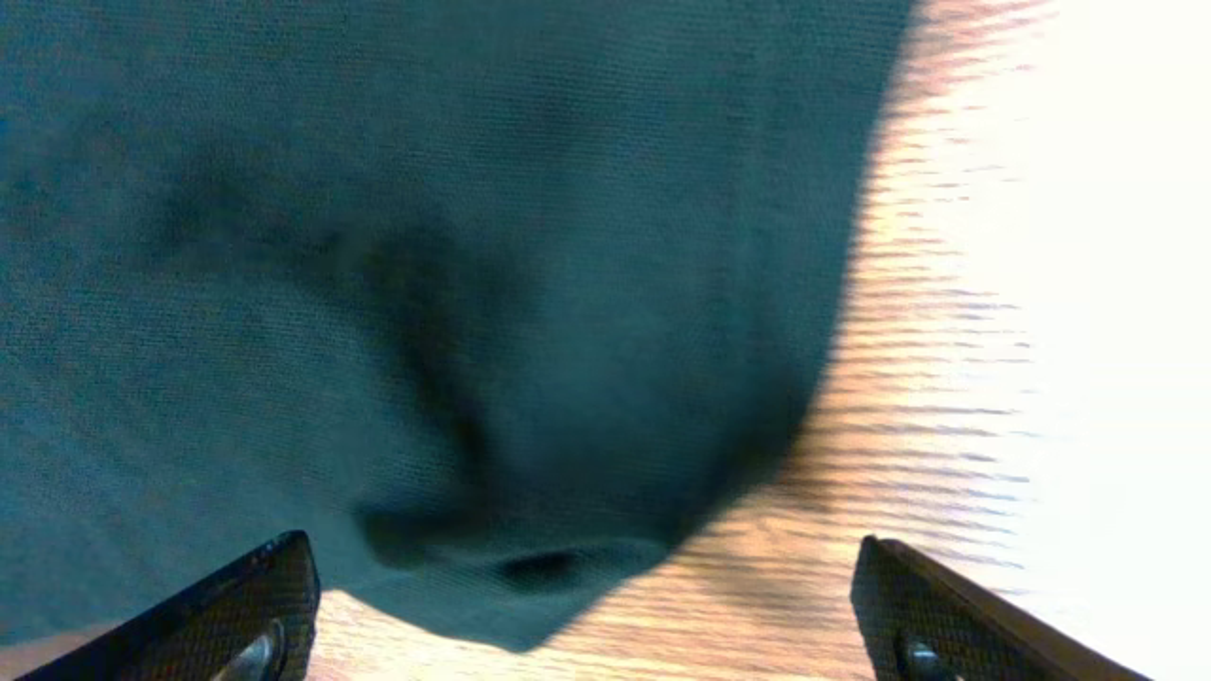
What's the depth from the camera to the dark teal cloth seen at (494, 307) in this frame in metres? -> The depth is 0.111 metres.
